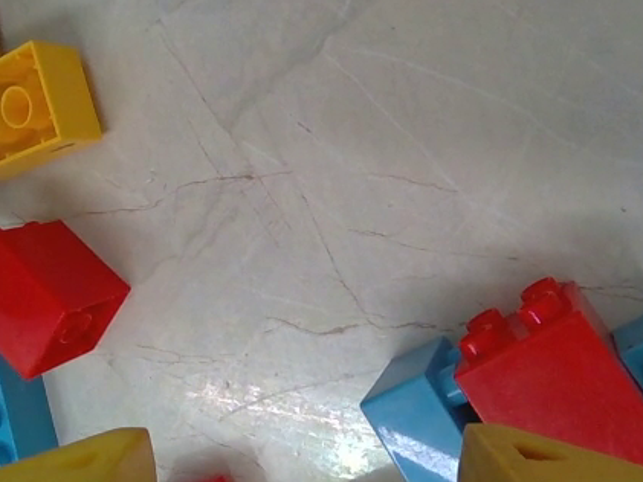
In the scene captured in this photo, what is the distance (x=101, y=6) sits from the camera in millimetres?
193

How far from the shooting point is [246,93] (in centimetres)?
18.0

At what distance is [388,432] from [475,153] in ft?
0.25

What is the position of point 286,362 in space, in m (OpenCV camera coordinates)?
(-0.011, 0.038, 0.189)

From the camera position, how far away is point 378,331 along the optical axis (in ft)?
0.58

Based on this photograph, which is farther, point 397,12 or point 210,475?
point 210,475

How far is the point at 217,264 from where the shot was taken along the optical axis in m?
0.19

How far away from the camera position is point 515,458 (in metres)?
0.08

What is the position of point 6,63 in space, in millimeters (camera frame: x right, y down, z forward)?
(-98, -55, 181)

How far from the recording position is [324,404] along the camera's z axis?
0.614 ft

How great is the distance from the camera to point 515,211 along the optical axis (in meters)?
0.16

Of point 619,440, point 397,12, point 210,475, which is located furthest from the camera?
point 210,475

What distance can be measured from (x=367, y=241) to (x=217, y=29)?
0.08 metres

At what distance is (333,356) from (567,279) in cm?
7.0

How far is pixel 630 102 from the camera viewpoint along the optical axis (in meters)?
0.15

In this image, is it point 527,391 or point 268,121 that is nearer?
point 527,391

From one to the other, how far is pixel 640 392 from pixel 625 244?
0.122 feet

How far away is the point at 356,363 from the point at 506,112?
0.08m

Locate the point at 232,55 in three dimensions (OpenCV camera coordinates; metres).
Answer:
(-0.027, -0.056, 0.179)

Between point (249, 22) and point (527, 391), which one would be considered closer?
point (527, 391)

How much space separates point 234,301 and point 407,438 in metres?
0.07

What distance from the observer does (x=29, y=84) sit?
184 millimetres

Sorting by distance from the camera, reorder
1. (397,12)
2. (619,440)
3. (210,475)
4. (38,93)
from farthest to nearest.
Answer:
(210,475) > (38,93) > (397,12) > (619,440)
